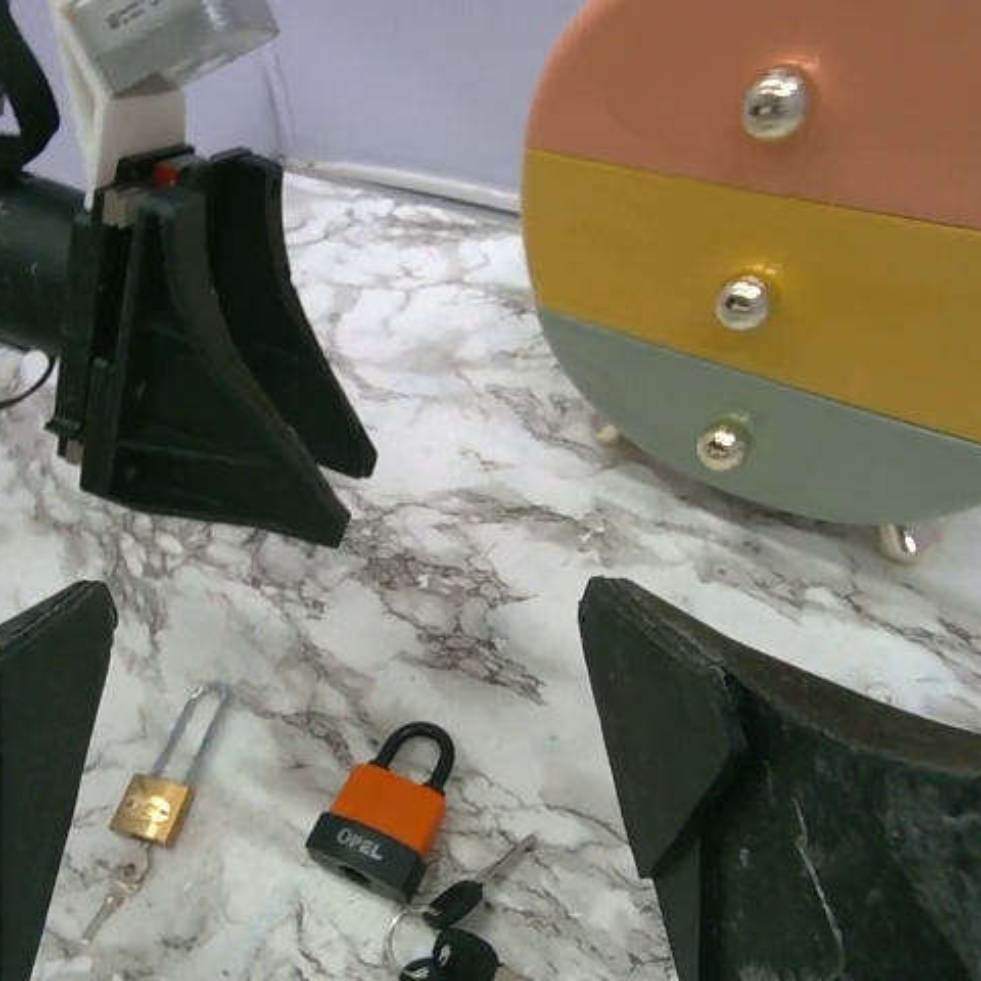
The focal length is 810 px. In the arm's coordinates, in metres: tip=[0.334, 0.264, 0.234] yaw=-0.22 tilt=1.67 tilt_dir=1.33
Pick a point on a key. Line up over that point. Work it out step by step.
Key: at (450, 908)
Going straight down, the gripper lands at: (480, 935)
Gap right in the picture: about -0.009 m
Gap up in the picture: about 0.009 m
Picture right, in the arm's axes = (cos(yaw), sin(yaw)) = (cos(-0.22), sin(-0.22)) = (0.976, -0.218)
Picture up, in the arm's axes = (-sin(yaw), cos(yaw)) = (0.218, 0.976)
Move = gap right * picture right + gap up * picture up = -0.009 * (0.976, -0.218) + 0.009 * (0.218, 0.976) = (-0.007, 0.011) m
New position = tip + move = (0.334, 0.264) + (-0.007, 0.011) = (0.327, 0.275) m
Length of the move = sqrt((-0.007)^2 + 0.011^2) = 0.013 m
Already lined up (within 0.02 m)? 0.013 < 0.02, so yes
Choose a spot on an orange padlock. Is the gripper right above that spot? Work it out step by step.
Orange padlock: at (377, 832)
Going straight down, the gripper lands at: (480, 935)
Gap right in the picture: about -0.035 m
Gap up in the picture: about 0.037 m
Picture right, in the arm's axes = (cos(yaw), sin(yaw)) = (cos(-0.22), sin(-0.22)) = (0.976, -0.218)
Picture up, in the arm's axes = (-sin(yaw), cos(yaw)) = (0.218, 0.976)
Move = gap right * picture right + gap up * picture up = -0.035 * (0.976, -0.218) + 0.037 * (0.218, 0.976) = (-0.026, 0.044) m
New position = tip + move = (0.334, 0.264) + (-0.026, 0.044) = (0.308, 0.308) m
Length of the move = sqrt((-0.026)^2 + 0.044^2) = 0.051 m
Lined up (within 0.02 m)? 0.051 >= 0.02, so no
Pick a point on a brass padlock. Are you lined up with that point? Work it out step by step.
Brass padlock: at (150, 812)
Going straight down, the gripper lands at: (480, 935)
Gap right in the picture: about -0.140 m
Gap up in the picture: about 0.061 m
Picture right, in the arm's axes = (cos(yaw), sin(yaw)) = (cos(-0.22), sin(-0.22)) = (0.976, -0.218)
Picture up, in the arm's axes = (-sin(yaw), cos(yaw)) = (0.218, 0.976)
Move = gap right * picture right + gap up * picture up = -0.140 * (0.976, -0.218) + 0.061 * (0.218, 0.976) = (-0.123, 0.090) m
New position = tip + move = (0.334, 0.264) + (-0.123, 0.090) = (0.211, 0.354) m
Length of the move = sqrt((-0.123)^2 + 0.090^2) = 0.152 m
Lined up (within 0.02 m)? 0.152 >= 0.02, so no
